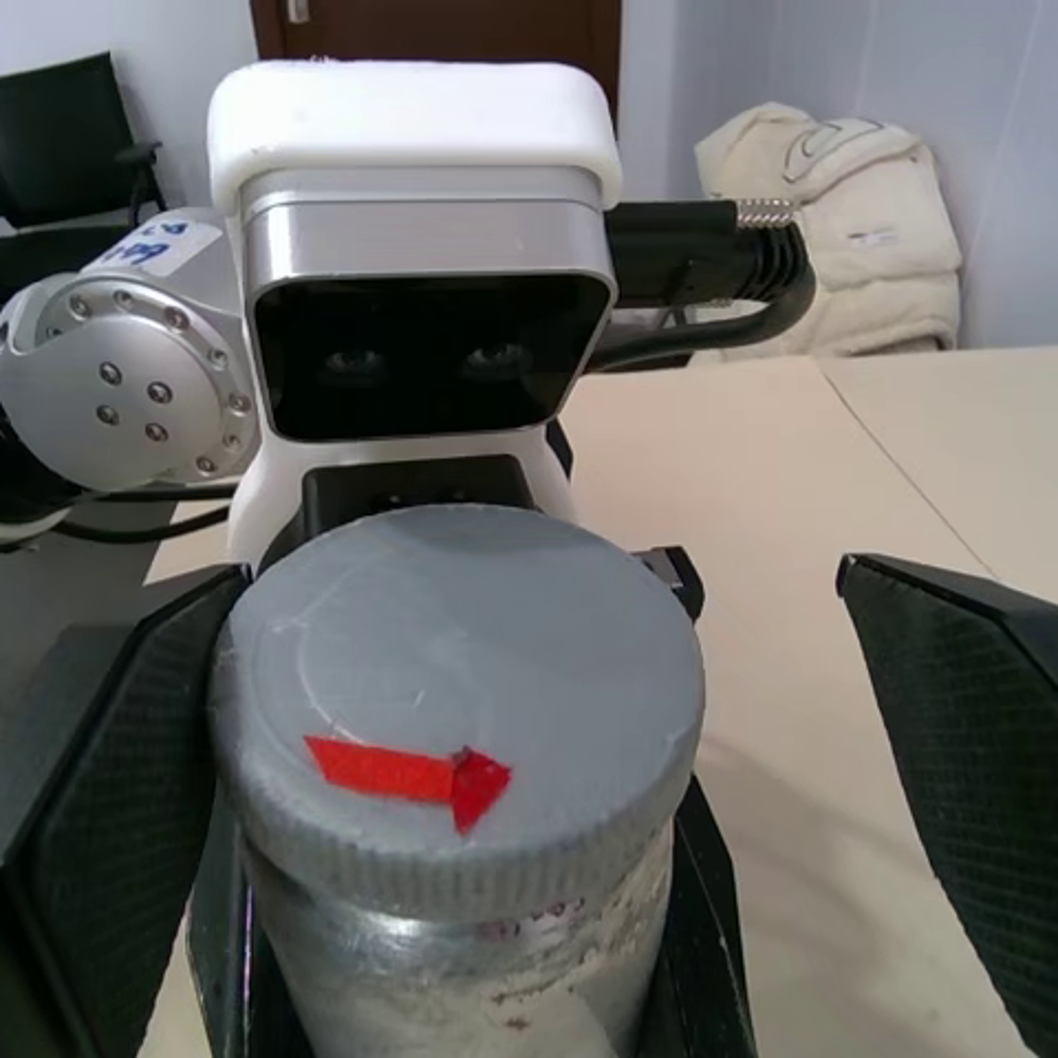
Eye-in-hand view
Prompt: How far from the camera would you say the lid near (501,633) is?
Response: I'd say 77 mm.

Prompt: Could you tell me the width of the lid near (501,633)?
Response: 41 mm wide.

